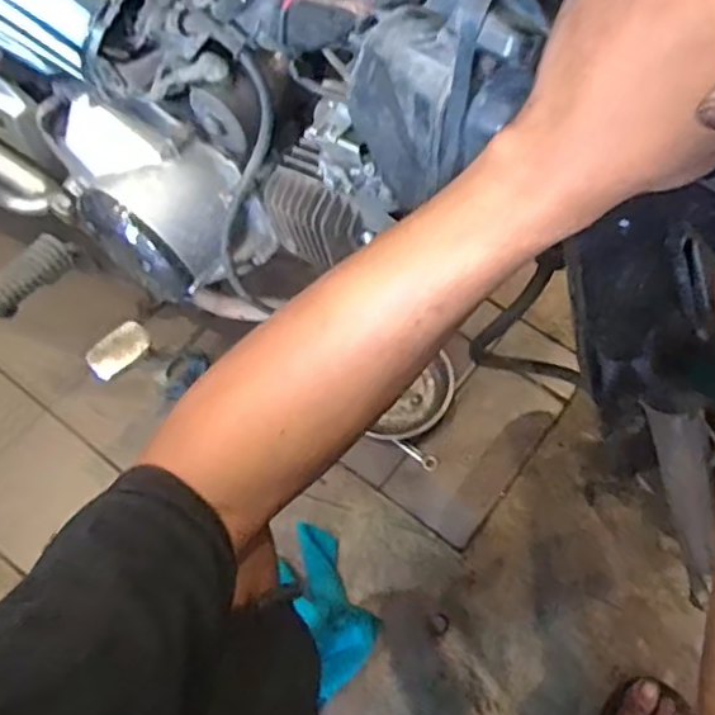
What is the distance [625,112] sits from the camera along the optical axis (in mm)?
227

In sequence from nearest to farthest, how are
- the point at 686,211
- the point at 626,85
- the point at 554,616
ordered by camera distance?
the point at 626,85 → the point at 686,211 → the point at 554,616

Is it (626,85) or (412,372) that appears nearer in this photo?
(626,85)

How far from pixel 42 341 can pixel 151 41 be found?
21.51 inches

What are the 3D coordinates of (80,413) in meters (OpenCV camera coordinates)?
(-0.358, 0.072, 1.018)

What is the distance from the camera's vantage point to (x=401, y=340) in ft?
0.994

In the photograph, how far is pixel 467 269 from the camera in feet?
0.916

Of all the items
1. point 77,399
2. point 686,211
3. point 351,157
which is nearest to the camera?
point 686,211

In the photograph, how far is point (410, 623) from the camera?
802 millimetres

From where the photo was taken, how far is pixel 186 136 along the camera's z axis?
0.629 meters

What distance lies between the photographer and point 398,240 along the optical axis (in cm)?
29.7

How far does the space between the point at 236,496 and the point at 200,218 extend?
372 millimetres

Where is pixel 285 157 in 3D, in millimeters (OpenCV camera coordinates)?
(-61, -177, 642)

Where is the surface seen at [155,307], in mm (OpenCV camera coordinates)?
(-270, -71, 1032)

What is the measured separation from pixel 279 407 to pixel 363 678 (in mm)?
562

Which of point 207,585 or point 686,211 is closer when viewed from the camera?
point 686,211

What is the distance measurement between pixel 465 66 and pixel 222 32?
0.294 meters

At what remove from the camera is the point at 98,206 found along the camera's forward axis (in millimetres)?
657

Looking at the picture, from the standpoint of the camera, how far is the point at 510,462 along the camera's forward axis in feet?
2.864

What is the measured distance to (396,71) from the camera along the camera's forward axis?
1.158 ft

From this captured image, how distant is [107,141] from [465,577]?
58.4 cm

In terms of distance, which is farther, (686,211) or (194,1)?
(194,1)

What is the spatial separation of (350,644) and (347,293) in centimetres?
57.8
